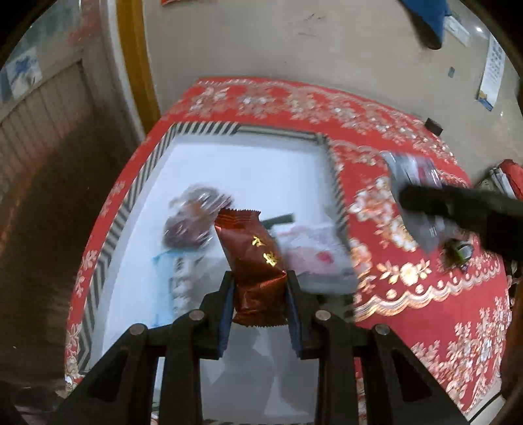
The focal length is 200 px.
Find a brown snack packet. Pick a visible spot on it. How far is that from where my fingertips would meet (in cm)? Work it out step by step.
Where the fingertips would meet: pixel (258, 277), depth: about 13.1 cm
Brown snack packet: pixel (253, 254), depth: about 10.3 cm
Forward = object depth - fingertip depth = 10.3 - 13.1 = -2.8 cm
Right of the fingertips: about -0.2 cm
Down from the fingertips: about -2.0 cm
Total distance = sqrt(forward^2 + right^2 + down^2) = sqrt((-2.8)^2 + (-0.2)^2 + (-2.0)^2) = 3.4 cm
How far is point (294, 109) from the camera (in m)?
0.356
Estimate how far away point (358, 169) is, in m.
0.272
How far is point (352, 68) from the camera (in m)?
0.417
